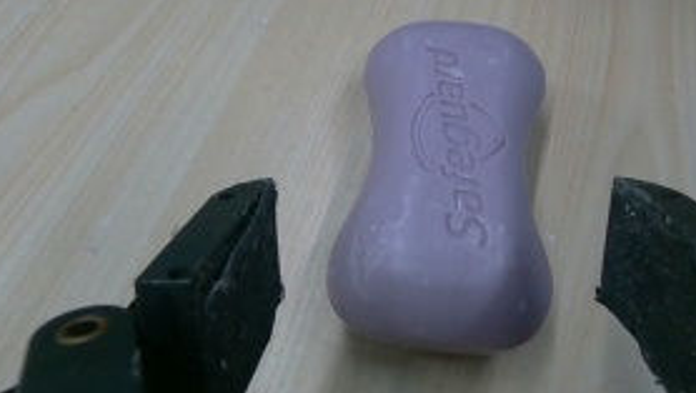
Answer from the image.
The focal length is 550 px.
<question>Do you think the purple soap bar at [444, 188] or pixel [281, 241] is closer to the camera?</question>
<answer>the purple soap bar at [444, 188]</answer>
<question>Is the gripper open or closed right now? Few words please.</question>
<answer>Open, jaws apart</answer>
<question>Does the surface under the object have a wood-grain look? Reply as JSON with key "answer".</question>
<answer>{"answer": "yes"}</answer>
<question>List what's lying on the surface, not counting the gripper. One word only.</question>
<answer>Soap</answer>
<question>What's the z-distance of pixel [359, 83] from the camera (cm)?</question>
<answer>18.3 centimetres</answer>
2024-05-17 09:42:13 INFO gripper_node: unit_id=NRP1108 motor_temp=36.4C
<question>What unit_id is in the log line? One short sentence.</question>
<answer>The unit_id is NRP1108.</answer>
